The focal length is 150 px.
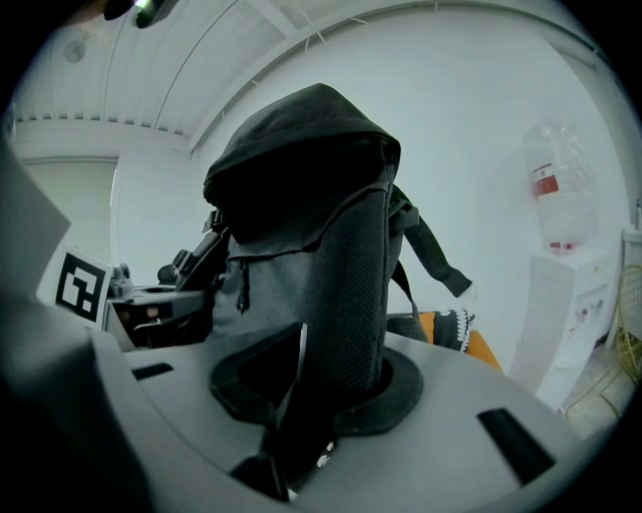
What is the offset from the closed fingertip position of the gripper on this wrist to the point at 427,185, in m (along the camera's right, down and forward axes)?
(0.459, -0.337, 0.417)

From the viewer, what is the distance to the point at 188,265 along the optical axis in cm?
17.8

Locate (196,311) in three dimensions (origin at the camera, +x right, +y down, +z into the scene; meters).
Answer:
(-0.154, 0.072, 0.152)

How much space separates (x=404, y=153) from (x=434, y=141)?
151mm

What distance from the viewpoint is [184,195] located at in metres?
1.459

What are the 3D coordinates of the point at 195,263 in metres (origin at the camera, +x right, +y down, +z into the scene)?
(-0.180, 0.014, 0.183)

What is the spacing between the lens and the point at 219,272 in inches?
7.77

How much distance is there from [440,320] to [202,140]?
9.598ft

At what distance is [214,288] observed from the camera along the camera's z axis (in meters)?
0.188

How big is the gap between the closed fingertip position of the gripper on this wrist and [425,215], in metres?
0.661

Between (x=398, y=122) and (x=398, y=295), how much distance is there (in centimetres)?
80.8

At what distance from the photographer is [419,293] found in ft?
1.926

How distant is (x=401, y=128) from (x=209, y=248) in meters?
0.850

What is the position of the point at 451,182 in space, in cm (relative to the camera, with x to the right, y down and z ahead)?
(54.4, -29.2, 47.2)

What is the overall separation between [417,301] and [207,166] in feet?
7.402

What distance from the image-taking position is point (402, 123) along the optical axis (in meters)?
0.518

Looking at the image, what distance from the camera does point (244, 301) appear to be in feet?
0.508

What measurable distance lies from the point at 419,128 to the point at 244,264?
33.40 inches

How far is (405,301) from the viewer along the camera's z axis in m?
0.616

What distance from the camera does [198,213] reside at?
1500 millimetres
